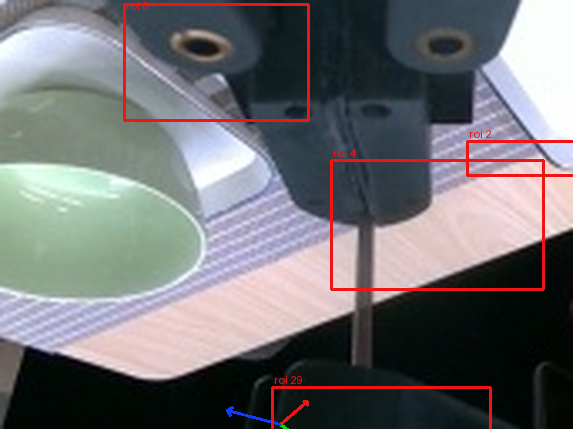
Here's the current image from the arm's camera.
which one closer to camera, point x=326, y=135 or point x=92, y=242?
point x=326, y=135
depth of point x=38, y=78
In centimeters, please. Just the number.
36.3
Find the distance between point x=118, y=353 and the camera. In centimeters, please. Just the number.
63.6
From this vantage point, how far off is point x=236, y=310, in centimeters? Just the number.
57.8
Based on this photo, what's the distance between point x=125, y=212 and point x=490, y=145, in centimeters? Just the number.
20.5
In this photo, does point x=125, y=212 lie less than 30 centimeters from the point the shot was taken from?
no
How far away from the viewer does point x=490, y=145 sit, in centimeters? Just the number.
41.1
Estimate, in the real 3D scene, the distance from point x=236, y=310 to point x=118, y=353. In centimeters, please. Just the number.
12.0
